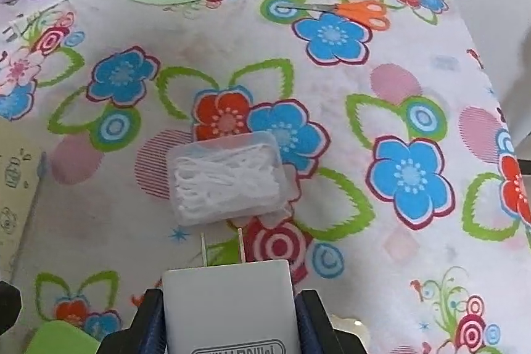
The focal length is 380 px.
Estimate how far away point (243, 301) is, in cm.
10.8
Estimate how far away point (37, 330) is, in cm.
26.4
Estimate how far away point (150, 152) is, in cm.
31.9
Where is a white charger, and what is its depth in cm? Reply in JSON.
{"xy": [234, 349], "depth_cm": 10.2}
